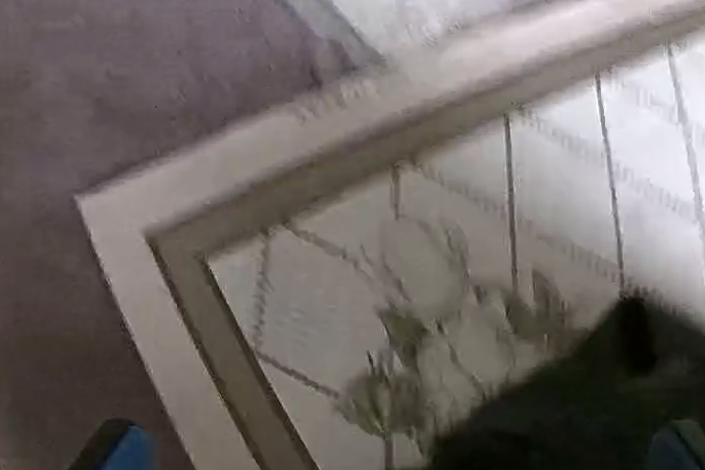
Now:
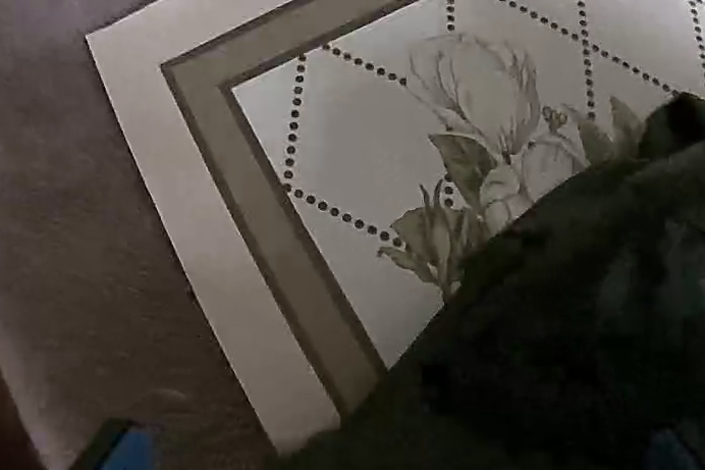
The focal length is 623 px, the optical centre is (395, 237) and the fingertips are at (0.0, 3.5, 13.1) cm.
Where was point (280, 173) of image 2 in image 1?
[250, 340]
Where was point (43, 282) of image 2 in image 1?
[45, 427]
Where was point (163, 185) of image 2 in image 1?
[151, 347]
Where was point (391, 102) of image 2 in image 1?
[343, 278]
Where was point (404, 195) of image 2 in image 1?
[353, 360]
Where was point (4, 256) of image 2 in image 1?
[9, 399]
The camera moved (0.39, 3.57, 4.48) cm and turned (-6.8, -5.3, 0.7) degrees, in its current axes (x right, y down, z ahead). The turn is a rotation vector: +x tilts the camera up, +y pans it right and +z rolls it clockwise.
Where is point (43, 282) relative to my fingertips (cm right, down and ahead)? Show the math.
Match in image 1: (45, 427)
Lens distortion: too large to triangulate
Estimated depth: about 20.1 cm
Right of the camera: about -12.9 cm
Down from the camera: about 1.7 cm
Offset = (right, down, depth) - fingertips = (-12.9, 1.7, 20.1) - (0.0, 3.5, 13.1) = (-12.9, -1.8, 7.0) cm
Is that point where the fingertips would close? no
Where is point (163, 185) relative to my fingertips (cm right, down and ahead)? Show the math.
Match in image 1: (151, 347)
Lens distortion: too large to triangulate
Estimated depth: about 21.2 cm
Right of the camera: about -8.3 cm
Down from the camera: about -1.9 cm
Offset = (right, down, depth) - fingertips = (-8.3, -1.9, 21.2) - (0.0, 3.5, 13.1) = (-8.3, -5.4, 8.1) cm
Is that point where the fingertips would close? no
